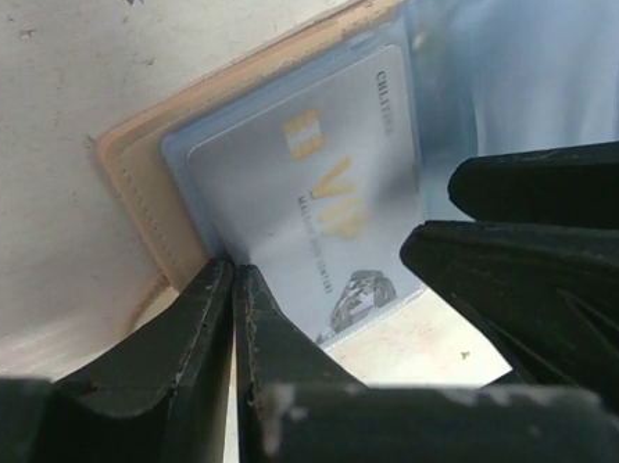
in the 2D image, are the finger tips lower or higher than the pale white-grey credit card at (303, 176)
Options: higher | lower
lower
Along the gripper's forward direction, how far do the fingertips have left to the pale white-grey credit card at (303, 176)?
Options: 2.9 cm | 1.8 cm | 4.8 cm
1.8 cm
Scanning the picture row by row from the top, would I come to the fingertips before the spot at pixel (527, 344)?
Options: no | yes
yes
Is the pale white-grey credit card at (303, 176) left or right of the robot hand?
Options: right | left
right
